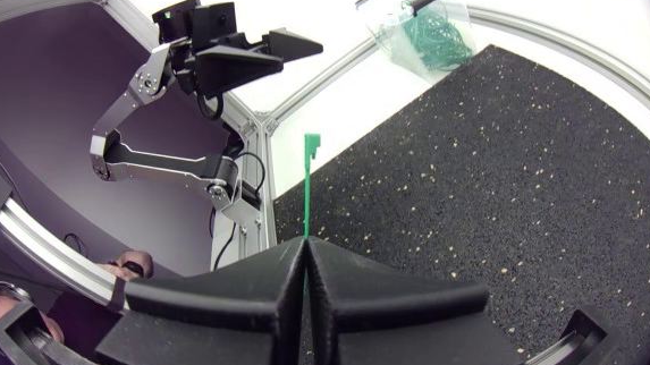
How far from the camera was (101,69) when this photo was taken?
122.9cm

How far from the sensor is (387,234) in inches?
13.26

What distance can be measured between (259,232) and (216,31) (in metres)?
0.356

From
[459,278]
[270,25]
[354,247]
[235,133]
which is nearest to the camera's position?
[459,278]

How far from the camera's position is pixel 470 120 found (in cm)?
35.0

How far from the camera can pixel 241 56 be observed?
0.203 meters

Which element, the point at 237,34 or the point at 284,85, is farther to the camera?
the point at 284,85

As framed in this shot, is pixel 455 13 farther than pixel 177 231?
No

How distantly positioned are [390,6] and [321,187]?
52.0 centimetres

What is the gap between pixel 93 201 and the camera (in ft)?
3.133

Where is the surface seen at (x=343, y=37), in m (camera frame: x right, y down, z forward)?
(0.062, -0.448, 0.712)

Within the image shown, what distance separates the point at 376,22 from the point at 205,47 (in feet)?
1.076

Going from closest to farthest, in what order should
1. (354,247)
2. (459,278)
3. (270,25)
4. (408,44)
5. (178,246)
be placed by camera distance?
(459,278), (354,247), (408,44), (270,25), (178,246)

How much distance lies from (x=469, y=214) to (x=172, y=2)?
86.4 centimetres

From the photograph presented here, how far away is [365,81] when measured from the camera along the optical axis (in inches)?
25.17

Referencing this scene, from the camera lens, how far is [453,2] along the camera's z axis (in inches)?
13.63

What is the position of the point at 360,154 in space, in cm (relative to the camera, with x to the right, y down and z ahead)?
(6.4, -5.0, 46.4)

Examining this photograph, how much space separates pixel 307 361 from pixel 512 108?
1.523 ft

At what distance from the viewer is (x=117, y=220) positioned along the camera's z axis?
1057 millimetres

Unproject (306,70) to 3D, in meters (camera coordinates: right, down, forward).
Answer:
(-0.054, -0.351, 0.758)

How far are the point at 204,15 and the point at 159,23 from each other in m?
0.064

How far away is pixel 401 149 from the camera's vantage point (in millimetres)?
409

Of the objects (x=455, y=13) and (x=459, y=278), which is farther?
(x=455, y=13)
